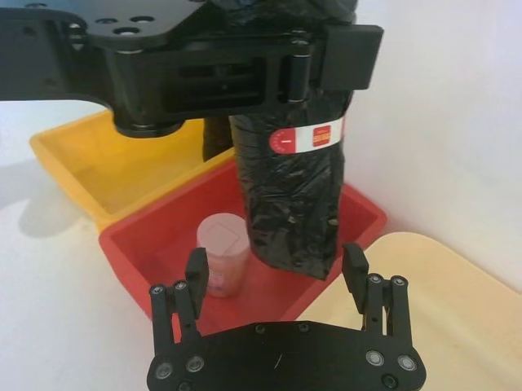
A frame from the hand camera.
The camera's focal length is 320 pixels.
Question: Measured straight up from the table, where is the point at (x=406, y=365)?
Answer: 23.4 centimeters

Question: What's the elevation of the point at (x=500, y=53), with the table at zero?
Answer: 22.4 centimeters

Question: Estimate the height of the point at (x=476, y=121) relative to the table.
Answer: 17.6 centimeters

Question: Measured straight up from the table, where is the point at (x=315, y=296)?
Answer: 7.4 centimeters

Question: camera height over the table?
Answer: 33.0 centimeters

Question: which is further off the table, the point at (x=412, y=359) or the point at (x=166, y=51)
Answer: the point at (x=166, y=51)

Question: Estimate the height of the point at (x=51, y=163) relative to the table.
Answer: 6.4 centimeters

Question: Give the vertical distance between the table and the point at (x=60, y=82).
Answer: 27.3 centimeters

